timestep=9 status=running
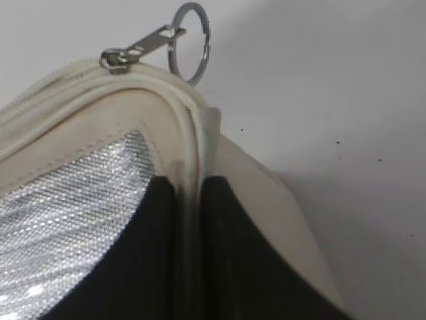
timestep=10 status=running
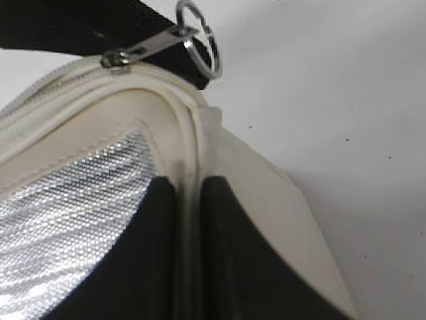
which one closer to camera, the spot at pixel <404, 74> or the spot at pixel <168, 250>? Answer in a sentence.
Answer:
That's the spot at pixel <168, 250>.
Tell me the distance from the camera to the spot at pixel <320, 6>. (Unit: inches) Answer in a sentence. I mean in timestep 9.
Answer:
The depth is 10.2 inches.
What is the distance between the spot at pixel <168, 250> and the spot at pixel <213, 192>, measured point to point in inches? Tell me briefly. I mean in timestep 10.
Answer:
Somewhere around 0.9 inches.
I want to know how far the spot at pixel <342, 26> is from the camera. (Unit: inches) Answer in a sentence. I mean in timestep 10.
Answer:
It's 9.9 inches away.
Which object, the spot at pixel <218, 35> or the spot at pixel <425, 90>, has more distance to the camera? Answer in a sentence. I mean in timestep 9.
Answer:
I think the spot at pixel <218, 35>.
